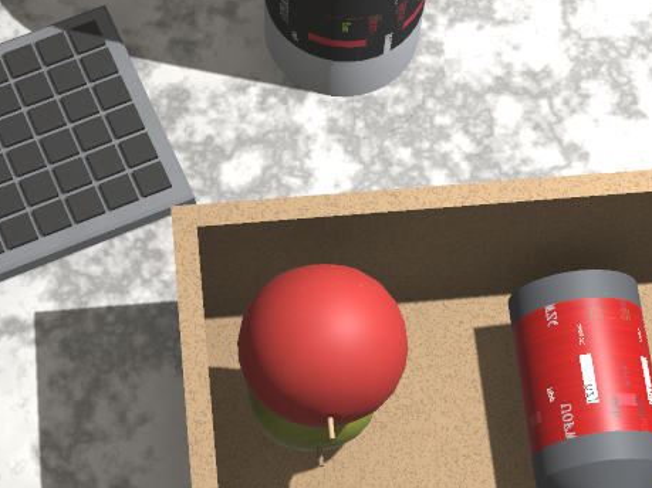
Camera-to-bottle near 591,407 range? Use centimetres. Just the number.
88.6
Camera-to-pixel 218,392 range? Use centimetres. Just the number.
95.1
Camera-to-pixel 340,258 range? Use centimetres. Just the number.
91.3
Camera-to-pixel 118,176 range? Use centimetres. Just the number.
98.2
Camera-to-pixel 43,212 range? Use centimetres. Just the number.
97.2
